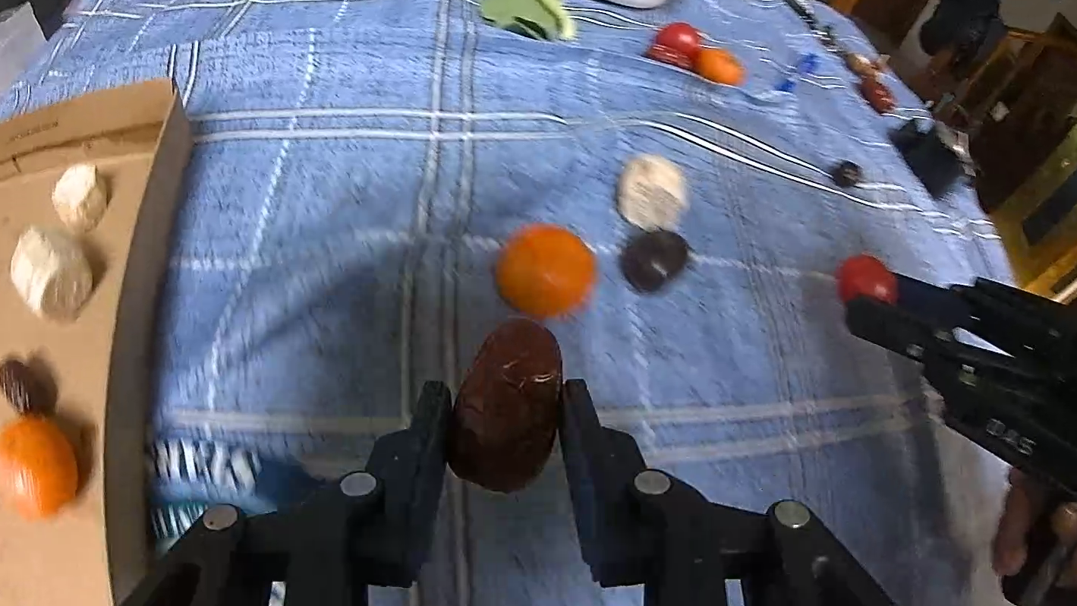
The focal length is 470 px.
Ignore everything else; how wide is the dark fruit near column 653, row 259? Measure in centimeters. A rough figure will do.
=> 3
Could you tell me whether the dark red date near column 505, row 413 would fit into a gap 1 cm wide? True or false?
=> false
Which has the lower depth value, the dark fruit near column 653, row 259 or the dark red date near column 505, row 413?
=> dark red date
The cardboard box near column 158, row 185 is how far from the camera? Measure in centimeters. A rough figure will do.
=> 14
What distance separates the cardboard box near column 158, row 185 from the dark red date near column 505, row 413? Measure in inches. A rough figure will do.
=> 6
